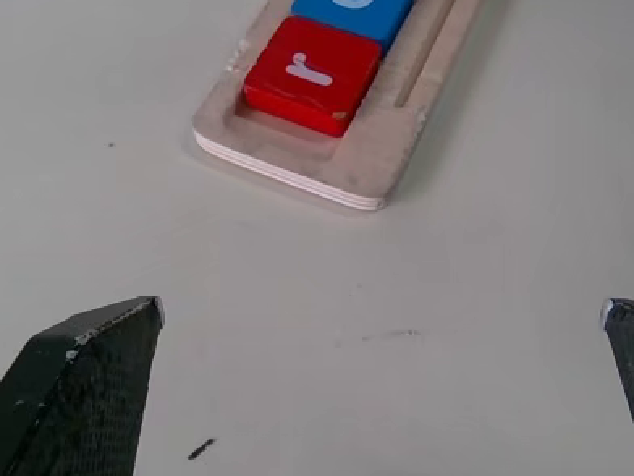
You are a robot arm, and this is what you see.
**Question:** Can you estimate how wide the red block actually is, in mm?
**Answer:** approx. 32 millimeters

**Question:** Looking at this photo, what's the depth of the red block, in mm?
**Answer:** approx. 180 millimeters

